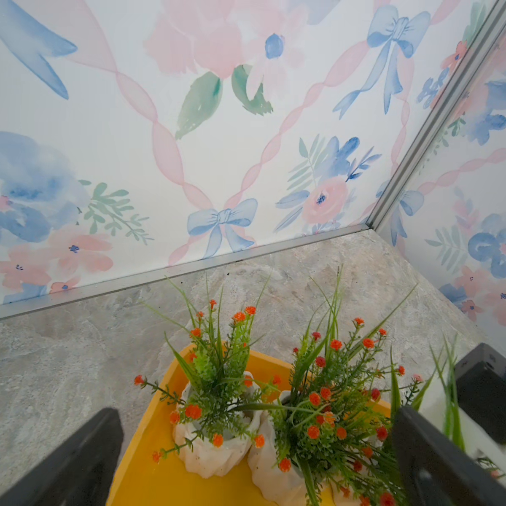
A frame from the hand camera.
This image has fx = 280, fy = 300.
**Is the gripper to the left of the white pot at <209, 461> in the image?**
no

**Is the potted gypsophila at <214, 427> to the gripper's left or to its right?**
left

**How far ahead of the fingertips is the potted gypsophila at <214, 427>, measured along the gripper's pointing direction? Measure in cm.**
8.9 cm

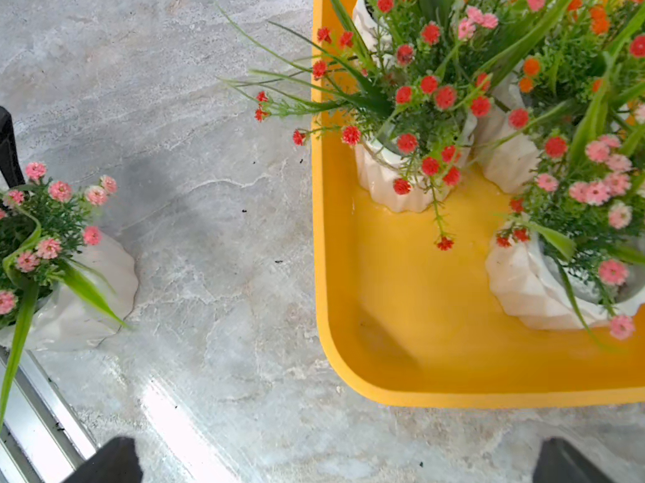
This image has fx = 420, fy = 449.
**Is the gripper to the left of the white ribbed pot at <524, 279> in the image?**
yes

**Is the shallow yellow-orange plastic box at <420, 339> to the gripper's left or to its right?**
right

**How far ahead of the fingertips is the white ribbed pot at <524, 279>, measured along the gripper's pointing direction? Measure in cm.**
18.2 cm

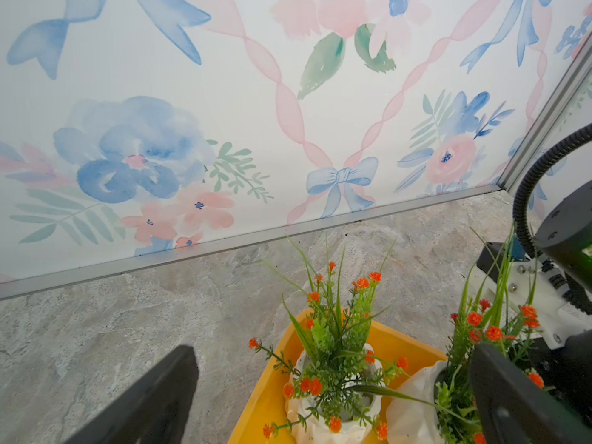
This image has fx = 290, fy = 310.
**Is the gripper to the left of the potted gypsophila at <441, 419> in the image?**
yes

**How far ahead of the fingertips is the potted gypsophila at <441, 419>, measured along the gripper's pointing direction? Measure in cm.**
4.9 cm

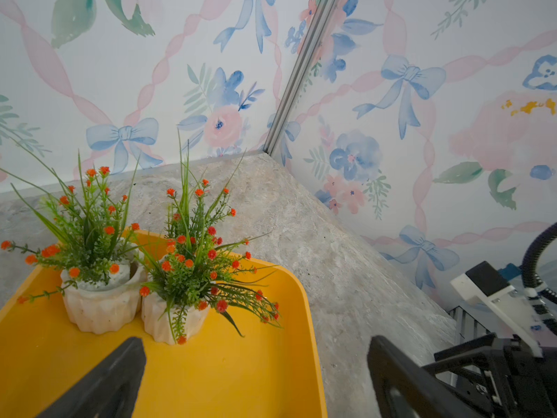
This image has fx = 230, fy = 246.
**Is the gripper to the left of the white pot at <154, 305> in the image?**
no

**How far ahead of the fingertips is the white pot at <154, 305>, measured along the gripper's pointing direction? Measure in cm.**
13.9 cm

